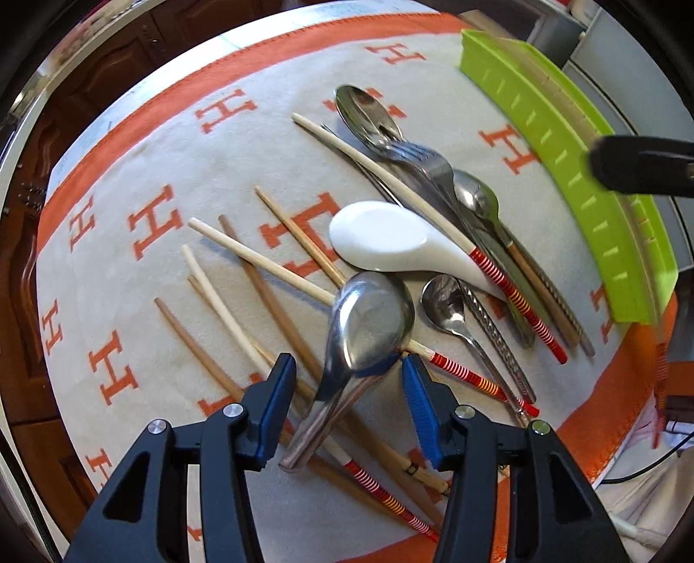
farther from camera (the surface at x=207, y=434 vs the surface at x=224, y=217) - the surface at x=224, y=217
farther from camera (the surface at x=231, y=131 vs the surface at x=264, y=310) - the surface at x=231, y=131
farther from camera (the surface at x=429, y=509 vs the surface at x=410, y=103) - the surface at x=410, y=103
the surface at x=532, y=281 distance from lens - 14cm
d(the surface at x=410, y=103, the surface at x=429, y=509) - 28cm
